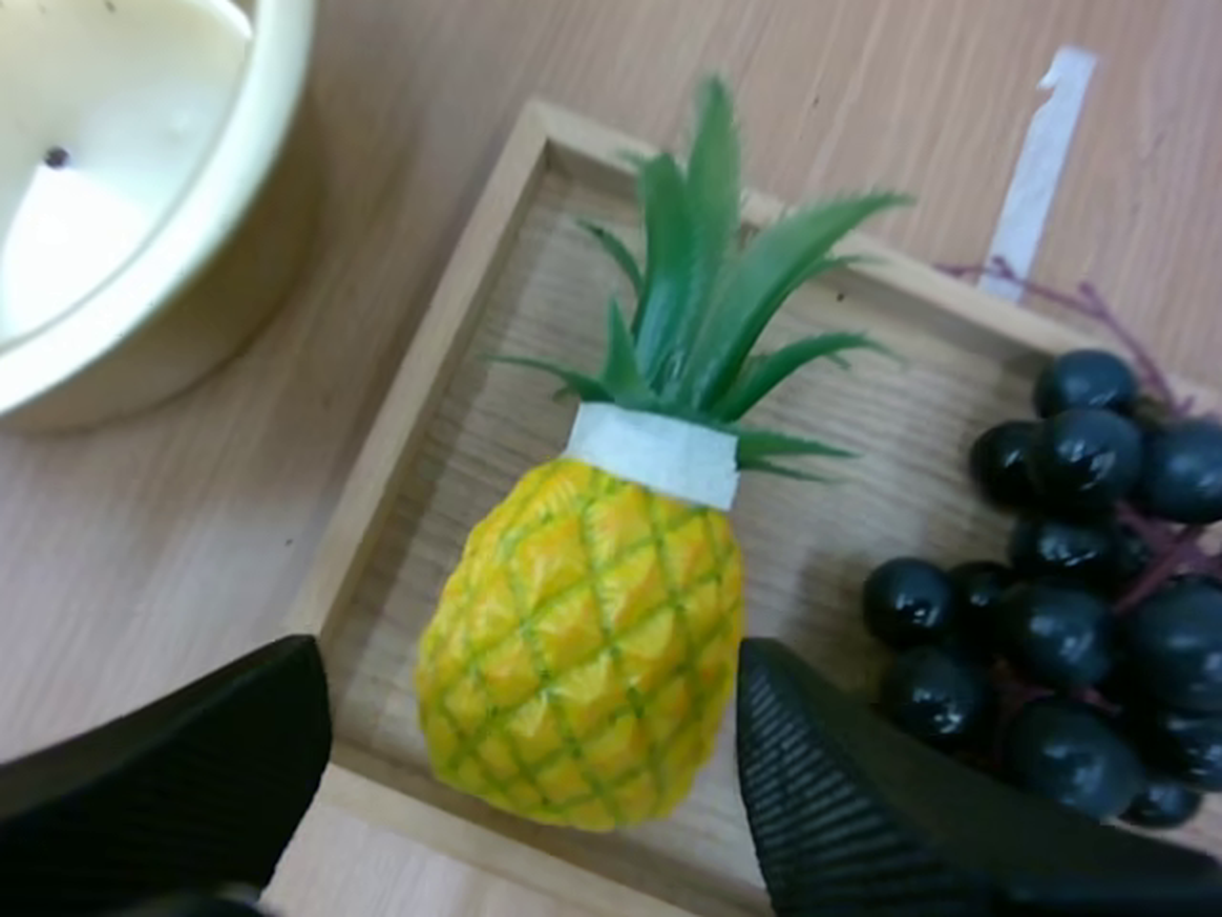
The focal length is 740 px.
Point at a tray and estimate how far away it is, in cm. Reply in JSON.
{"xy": [464, 425], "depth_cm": 17.9}
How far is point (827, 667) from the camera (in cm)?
17.7
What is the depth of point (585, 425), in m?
0.138
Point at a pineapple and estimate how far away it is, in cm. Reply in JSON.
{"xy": [579, 644], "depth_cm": 11.9}
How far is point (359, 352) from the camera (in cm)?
18.8
